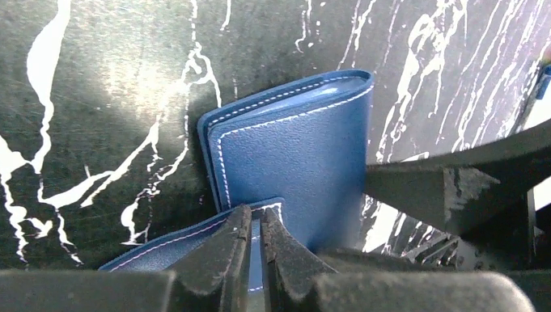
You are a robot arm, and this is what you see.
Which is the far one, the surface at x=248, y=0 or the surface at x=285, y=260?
the surface at x=248, y=0

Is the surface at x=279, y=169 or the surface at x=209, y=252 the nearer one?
the surface at x=209, y=252

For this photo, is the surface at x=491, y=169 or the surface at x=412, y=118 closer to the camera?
the surface at x=491, y=169

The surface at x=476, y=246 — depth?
19.5 centimeters

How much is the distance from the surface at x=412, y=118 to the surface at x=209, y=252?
20.4 centimeters

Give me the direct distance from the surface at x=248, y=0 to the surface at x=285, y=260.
9.1 centimeters

